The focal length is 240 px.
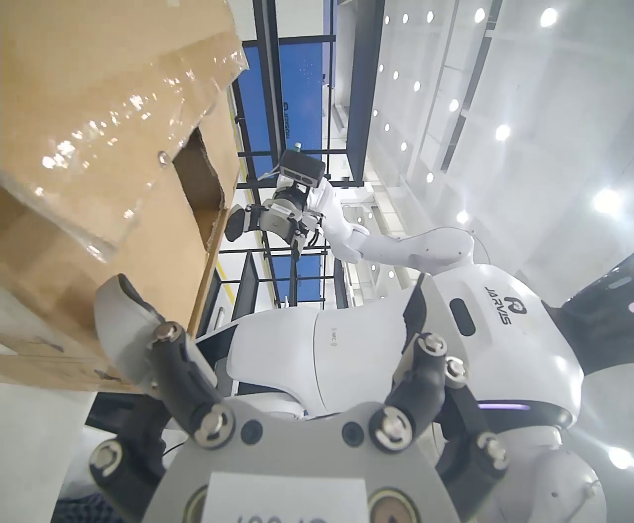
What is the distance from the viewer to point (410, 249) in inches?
23.72

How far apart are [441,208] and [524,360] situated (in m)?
5.77

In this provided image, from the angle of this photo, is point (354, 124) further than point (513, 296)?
Yes

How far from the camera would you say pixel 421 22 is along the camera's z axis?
4.47 m

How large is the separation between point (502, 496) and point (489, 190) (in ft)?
18.27

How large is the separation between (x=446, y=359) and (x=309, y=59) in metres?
3.07

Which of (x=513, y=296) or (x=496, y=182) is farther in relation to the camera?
(x=496, y=182)

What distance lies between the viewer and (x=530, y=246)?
3.86 m

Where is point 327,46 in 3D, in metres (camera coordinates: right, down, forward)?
(0.239, -2.164, 2.233)

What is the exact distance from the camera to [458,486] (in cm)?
5.5

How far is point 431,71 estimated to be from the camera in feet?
15.32

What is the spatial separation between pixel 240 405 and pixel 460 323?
424 millimetres

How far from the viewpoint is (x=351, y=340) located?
1.478 ft

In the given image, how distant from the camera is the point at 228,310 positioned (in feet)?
7.21

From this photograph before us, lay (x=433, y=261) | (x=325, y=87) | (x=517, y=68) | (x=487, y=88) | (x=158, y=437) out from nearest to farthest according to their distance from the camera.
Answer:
1. (x=158, y=437)
2. (x=433, y=261)
3. (x=325, y=87)
4. (x=517, y=68)
5. (x=487, y=88)

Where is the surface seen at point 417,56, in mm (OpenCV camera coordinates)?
(2491, -4549, 4841)

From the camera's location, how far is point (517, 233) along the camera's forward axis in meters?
4.06

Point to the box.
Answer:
(74, 147)
